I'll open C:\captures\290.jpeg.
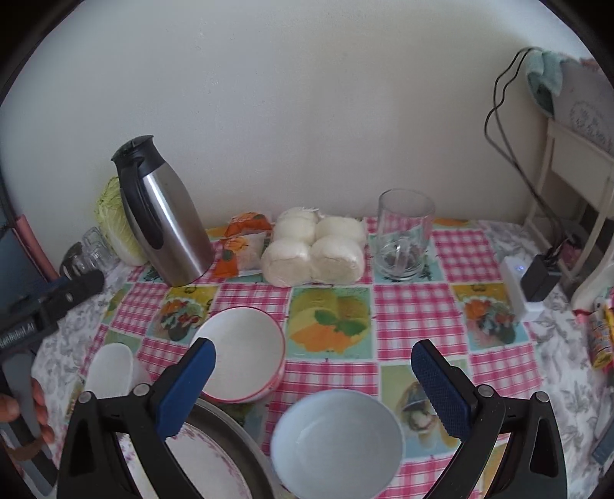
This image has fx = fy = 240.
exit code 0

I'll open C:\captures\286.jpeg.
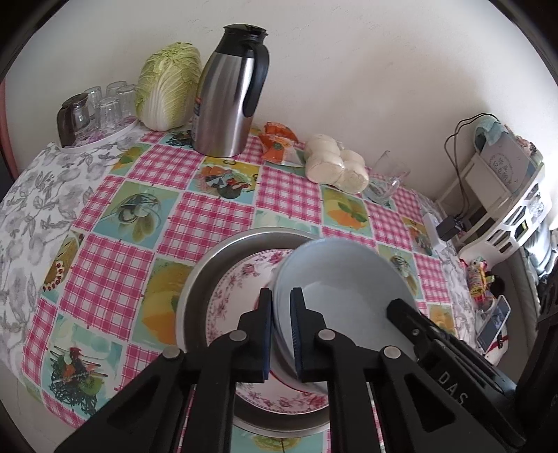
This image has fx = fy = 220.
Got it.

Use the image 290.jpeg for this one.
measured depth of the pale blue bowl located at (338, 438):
184 mm
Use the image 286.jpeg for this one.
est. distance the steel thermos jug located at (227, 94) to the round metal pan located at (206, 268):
305 mm
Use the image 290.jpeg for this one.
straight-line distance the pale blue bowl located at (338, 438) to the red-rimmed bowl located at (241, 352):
147 mm
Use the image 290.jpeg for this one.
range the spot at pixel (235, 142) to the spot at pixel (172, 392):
466 mm
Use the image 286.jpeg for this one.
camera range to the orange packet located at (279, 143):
420 mm
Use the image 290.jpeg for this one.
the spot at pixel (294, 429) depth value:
183 mm
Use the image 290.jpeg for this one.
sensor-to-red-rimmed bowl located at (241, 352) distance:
261 mm
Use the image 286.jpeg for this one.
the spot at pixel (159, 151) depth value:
365 mm
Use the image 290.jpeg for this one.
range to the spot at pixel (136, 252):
411 mm
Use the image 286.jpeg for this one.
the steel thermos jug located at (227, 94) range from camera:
308 mm
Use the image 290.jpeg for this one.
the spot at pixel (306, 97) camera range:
339 mm
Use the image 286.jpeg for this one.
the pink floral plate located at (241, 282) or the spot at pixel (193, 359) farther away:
the pink floral plate located at (241, 282)
